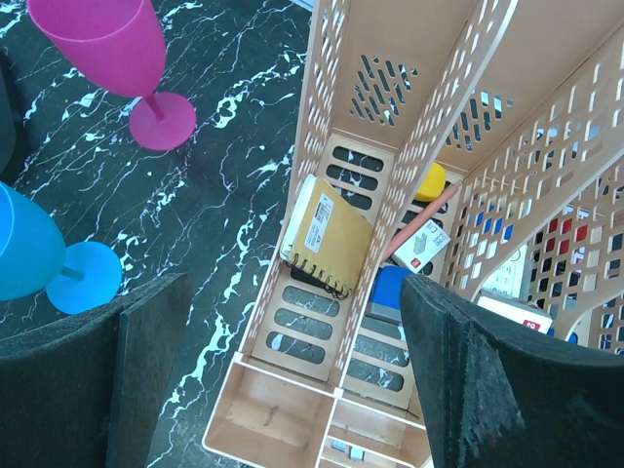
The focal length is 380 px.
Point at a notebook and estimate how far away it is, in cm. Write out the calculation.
Position in the image: (328, 234)
Edges: (314, 277), (341, 197)
Apparent size = √((341 − 314)² + (277 − 197)²) = 84 px
True size ≈ 7.9 cm
Depth = focal length × true size / apparent size = 380 × 7.9 / 84 = 35.7 cm
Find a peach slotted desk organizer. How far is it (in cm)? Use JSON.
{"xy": [497, 90], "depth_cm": 29.5}
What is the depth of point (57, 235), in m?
0.280
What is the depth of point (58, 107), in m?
0.433
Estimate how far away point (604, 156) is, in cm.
19.4
